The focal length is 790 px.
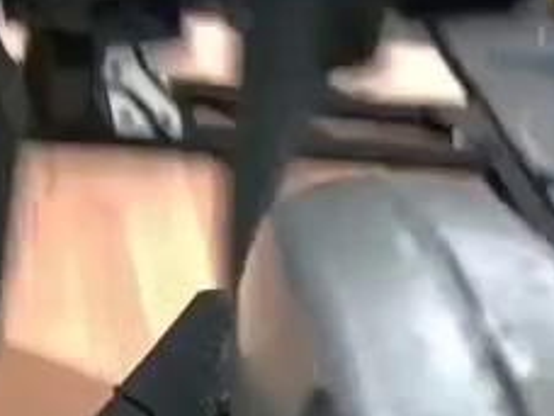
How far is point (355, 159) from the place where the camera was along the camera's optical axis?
64.5cm

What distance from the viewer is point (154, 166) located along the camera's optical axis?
1.870ft

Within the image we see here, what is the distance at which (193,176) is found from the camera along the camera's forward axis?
0.58 meters

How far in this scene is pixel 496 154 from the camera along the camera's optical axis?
27.14 inches

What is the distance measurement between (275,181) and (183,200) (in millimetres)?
424

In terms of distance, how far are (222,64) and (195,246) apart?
203 mm

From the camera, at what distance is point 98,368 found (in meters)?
0.44

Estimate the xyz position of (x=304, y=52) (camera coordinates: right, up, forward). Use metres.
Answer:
(0.005, 0.028, 0.141)

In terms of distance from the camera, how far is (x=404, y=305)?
6.5 centimetres

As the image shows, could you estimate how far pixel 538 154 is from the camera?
7.446 feet

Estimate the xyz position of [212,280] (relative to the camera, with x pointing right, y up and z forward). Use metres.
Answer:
(-0.042, -0.047, 0.512)

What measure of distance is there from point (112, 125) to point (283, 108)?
44.1 cm

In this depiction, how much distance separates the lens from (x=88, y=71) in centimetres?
52.6

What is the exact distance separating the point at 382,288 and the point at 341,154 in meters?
0.58

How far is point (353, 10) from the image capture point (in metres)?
0.16

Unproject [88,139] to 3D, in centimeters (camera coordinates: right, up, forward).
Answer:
(-13.4, 4.8, 55.5)
